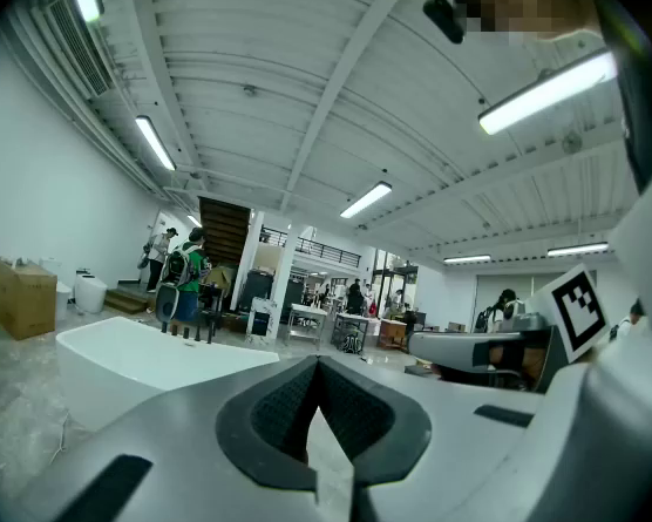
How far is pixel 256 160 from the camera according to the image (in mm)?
2434

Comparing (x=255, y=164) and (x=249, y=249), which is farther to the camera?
(x=249, y=249)

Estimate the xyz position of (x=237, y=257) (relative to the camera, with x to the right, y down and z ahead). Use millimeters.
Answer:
(-2725, -130, 5071)

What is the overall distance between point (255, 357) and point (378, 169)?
8.451ft

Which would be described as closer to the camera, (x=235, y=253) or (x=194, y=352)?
(x=194, y=352)

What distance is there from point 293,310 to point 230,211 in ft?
9.492

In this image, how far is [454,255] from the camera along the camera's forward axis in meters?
4.089

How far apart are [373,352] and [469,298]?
11.672 feet

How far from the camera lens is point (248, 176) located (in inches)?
115.27

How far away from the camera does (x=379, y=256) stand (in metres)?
6.286

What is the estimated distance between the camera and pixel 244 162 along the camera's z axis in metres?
2.510

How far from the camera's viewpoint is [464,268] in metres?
4.939

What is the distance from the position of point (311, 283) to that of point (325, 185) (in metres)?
3.708

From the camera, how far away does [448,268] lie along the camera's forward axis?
5.468 metres

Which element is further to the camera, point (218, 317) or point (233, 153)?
point (218, 317)

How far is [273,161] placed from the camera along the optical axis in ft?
7.991

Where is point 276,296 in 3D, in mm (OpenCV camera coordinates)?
(-1030, 728, 3517)

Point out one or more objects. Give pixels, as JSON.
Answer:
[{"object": "tub", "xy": [151, 354]}]
